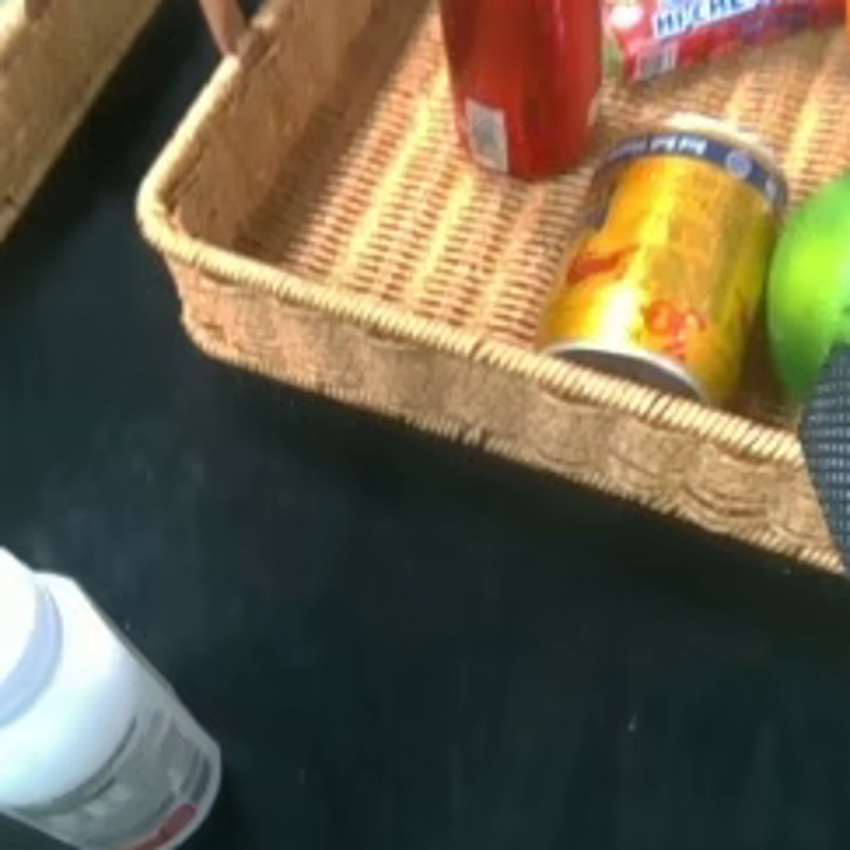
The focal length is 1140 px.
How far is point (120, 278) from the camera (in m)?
0.47
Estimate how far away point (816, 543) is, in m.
0.35
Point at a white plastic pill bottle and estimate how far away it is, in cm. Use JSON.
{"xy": [61, 718], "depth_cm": 25.7}
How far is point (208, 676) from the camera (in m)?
0.38
